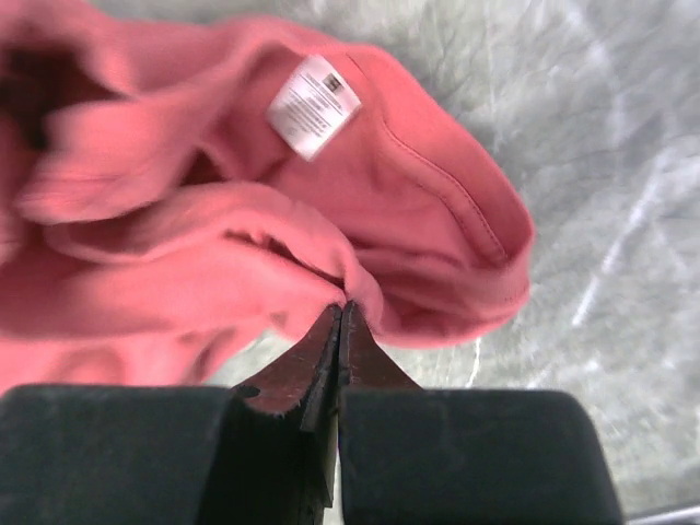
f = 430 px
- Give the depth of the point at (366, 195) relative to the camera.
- about 0.175 m
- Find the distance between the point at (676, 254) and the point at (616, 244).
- about 0.027 m
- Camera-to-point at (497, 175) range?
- about 0.161 m
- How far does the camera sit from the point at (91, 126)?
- about 0.101 m
